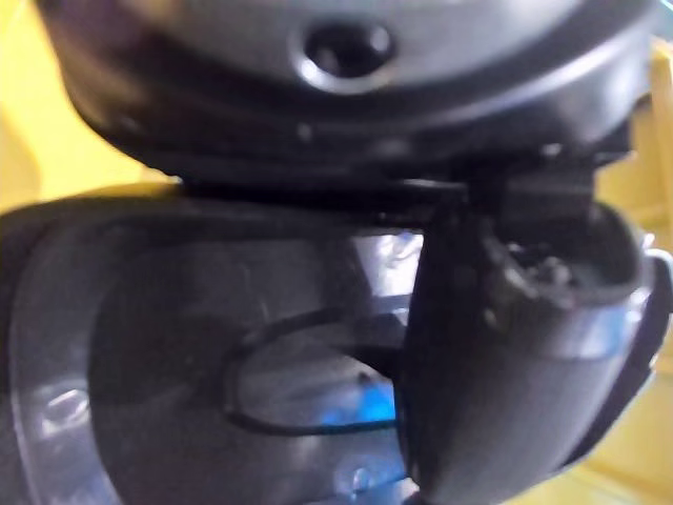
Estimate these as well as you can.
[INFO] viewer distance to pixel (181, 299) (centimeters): 7.9
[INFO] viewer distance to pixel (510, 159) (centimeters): 5.3
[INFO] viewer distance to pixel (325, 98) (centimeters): 4.9
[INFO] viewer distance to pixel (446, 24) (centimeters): 4.2
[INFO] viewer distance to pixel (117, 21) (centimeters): 4.4
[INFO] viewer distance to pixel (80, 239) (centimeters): 6.6
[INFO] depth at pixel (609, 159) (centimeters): 5.0
